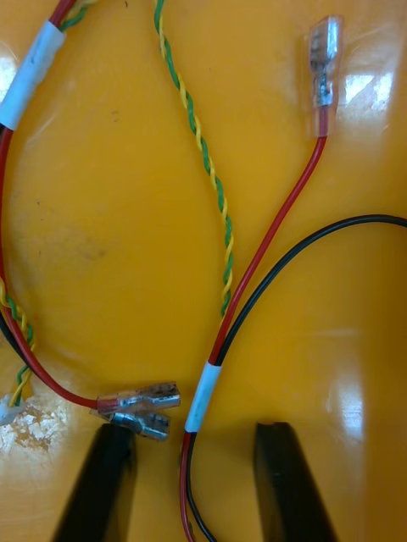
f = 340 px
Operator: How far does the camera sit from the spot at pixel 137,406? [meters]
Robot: 0.091 meters from the camera.
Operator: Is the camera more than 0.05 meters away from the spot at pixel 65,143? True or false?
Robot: true
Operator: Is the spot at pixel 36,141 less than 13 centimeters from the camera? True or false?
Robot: true
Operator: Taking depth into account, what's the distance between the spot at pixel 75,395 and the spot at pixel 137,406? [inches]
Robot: It's about 0.7 inches.
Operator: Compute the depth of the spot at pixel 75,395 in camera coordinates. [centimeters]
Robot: 9.0 centimeters.
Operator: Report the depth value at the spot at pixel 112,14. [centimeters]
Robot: Somewhere near 7.4 centimeters.
